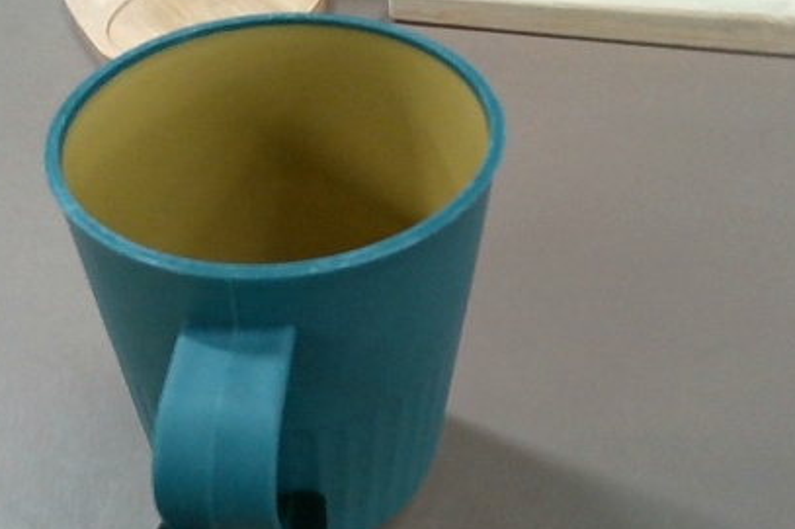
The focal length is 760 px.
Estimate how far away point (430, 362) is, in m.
0.14
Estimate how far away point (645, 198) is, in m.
0.28
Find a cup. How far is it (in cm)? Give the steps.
Pixel: (272, 180)
Endpoints: (232, 19), (396, 510)
Size in the image = √((396 - 232)² + (510 - 19)²) = 518 px
Real size ≈ 10.9 cm
Depth = focal length × real size / size in the image = 760 × 10.9 / 518 = 16.0 cm
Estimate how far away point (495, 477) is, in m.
0.21
